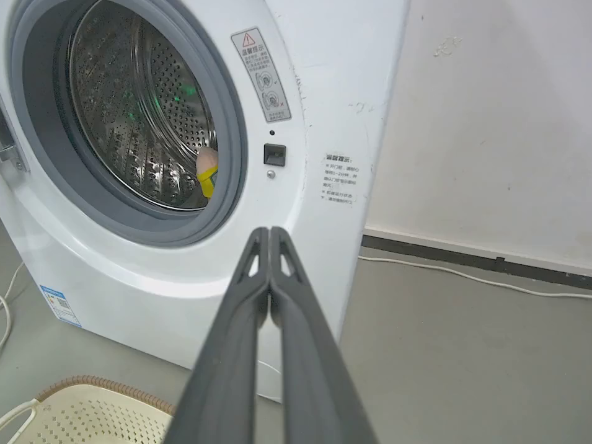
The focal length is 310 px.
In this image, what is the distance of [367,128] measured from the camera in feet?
0.833

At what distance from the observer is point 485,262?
0.874 m

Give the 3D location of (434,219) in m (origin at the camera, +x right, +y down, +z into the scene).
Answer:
(0.369, -0.008, 0.861)

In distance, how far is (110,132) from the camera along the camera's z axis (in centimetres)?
51.5

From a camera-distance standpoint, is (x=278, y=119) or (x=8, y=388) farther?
(x=8, y=388)

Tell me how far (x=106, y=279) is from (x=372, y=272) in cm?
66.3

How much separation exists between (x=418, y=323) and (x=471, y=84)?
1.782 ft

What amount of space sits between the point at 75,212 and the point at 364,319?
641mm

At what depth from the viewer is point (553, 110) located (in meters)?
0.668

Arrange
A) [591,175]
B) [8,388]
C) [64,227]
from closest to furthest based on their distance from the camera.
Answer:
[64,227], [8,388], [591,175]

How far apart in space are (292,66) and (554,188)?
0.778m

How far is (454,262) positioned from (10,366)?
111.6cm

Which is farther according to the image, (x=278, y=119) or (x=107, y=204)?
(x=107, y=204)

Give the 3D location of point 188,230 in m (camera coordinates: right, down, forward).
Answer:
(-0.143, 0.011, 0.392)

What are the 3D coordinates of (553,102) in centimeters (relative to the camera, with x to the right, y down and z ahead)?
(52.9, -24.7, 66.0)

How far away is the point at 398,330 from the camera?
2.370ft

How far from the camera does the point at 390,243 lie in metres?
0.935

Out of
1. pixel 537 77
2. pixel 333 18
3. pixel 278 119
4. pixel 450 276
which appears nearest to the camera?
pixel 333 18

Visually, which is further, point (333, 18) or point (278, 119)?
point (278, 119)

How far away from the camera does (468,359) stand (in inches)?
26.40

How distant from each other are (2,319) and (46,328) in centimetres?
13.5

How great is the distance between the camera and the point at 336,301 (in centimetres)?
36.3

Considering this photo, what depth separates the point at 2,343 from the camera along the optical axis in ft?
1.977
